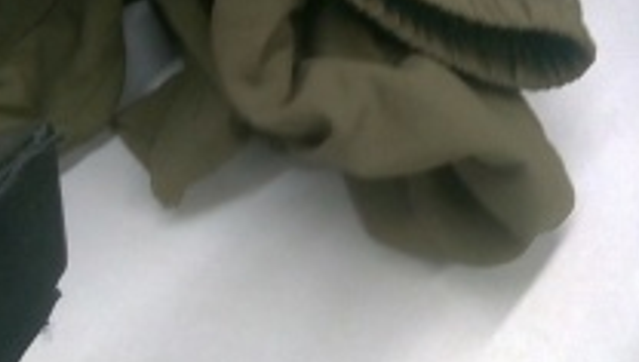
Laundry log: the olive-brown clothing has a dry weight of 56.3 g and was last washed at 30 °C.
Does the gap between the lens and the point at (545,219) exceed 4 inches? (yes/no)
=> yes
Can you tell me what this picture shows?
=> A blurry close-up of crumpled olive-brown clothing with a gathered edge lying on a white surface, with a dark object poking in at the left.
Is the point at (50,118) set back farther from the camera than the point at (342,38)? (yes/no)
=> yes
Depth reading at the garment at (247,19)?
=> approx. 6.4 inches
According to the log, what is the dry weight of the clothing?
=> 56.3 g
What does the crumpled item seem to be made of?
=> It looks like soft woven fabric.
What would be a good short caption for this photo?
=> Rumpled olive clothing on white
